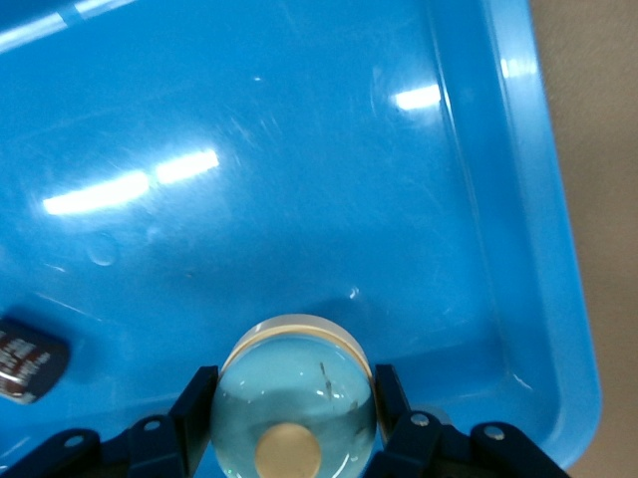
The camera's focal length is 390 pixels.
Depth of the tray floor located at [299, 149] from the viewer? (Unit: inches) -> 6.5 in
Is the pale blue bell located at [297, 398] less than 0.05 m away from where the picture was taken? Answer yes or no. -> no
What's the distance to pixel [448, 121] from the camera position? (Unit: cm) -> 15.5 cm
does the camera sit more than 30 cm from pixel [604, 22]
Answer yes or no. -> no
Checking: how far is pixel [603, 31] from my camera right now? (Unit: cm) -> 14.6 cm
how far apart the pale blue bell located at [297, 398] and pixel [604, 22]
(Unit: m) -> 0.177 m
